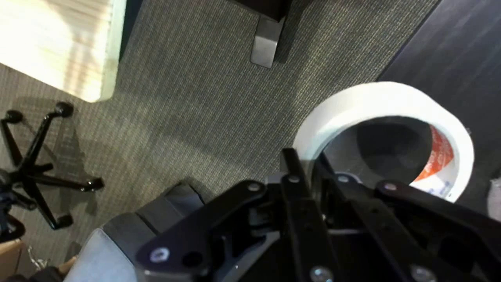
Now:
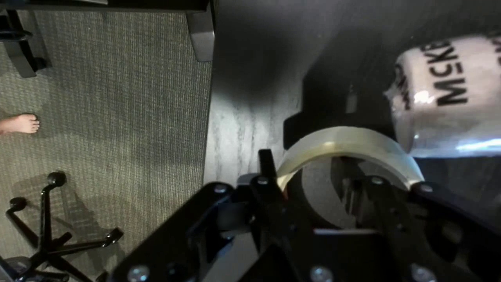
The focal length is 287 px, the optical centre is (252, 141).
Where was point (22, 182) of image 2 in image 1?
[27, 98]
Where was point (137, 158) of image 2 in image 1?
[151, 122]
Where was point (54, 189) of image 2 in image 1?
[57, 118]
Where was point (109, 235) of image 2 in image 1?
[90, 182]
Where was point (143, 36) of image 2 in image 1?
[208, 17]
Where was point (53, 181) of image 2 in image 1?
[60, 110]
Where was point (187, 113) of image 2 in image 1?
[216, 101]
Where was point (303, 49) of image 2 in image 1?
hidden
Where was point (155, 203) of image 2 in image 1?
[148, 170]
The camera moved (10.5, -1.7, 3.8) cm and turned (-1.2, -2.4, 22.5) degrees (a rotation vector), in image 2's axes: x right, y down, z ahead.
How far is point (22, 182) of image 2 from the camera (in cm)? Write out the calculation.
Match in image 1: (27, 98)
Lens distortion: small
Corrected for the turn = (27, 98) rotated by (1.2, 2.4, -22.5) degrees = (45, 178)
Shift in x = 45 - 22 = 23 px
Pixels from centre = 45 - 252 = -207 px
Depth = (focal length · move right - pixels from centre · move ahead) / shift = (287 · 10.5 - (-207) · 3.8) / 23 = (3013.5 - (-786.6)) / 23 = 3800.1 / 23 = 165.2 cm
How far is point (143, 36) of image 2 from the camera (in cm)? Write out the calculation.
Match in image 1: (208, 17)
Lens distortion: small
Corrected for the turn = (208, 17) rotated by (1.2, 2.4, -22.5) degrees = (174, 35)
Shift in x = 174 - 143 = 31 px
Pixels from centre = 174 - 252 = -78 px
Depth = (focal length · move right - pixels from centre · move ahead) / shift = (287 · 10.5 - (-78) · 3.8) / 31 = (3013.5 - (-296.4)) / 31 = 3309.9 / 31 = 106.8 cm
